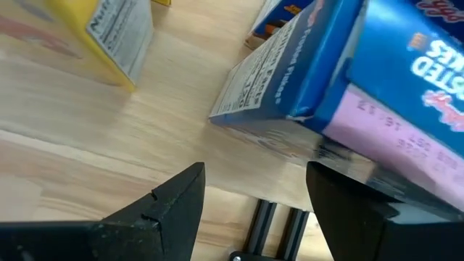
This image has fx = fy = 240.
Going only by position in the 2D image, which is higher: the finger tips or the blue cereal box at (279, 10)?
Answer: the blue cereal box at (279, 10)
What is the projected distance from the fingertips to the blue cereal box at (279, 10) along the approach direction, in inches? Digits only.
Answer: 1.5
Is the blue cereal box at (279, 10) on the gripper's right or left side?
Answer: right
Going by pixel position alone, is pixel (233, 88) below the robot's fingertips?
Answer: no
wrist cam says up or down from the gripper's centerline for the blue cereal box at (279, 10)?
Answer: up
